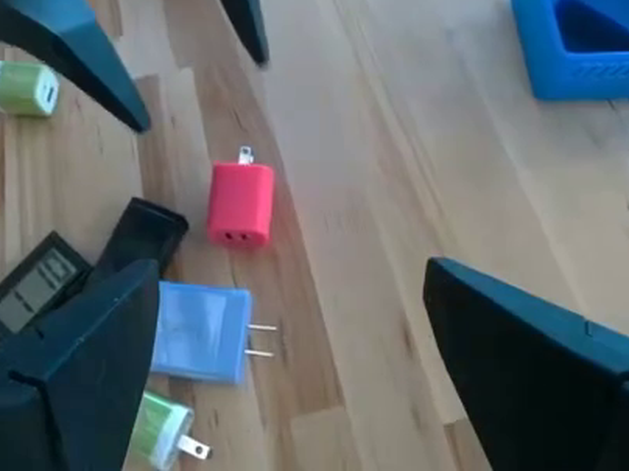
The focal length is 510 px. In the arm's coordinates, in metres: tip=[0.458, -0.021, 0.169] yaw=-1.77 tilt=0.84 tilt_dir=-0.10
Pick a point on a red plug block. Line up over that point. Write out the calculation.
Red plug block: pixel (242, 204)
Going straight down, the gripper lands at: (313, 376)
Gap right in the picture ≈ -0.033 m
Gap up in the picture ≈ 0.083 m
Picture right, in the arm's axes = (cos(yaw), sin(yaw)) = (cos(-1.77), sin(-1.77)) = (-0.198, -0.980)
Picture up, in the arm's axes = (-sin(yaw), cos(yaw)) = (0.980, -0.198)
Move = gap right * picture right + gap up * picture up = -0.033 * (-0.198, -0.980) + 0.083 * (0.980, -0.198) = (0.088, 0.016) m
Target = tip + move = (0.458, -0.021) + (0.088, 0.016) = (0.546, -0.005) m
Length of the move = sqrt(0.088^2 + 0.016^2) = 0.089 m
Lined up before moving (within 0.02 m)? 0.089 >= 0.02, so no
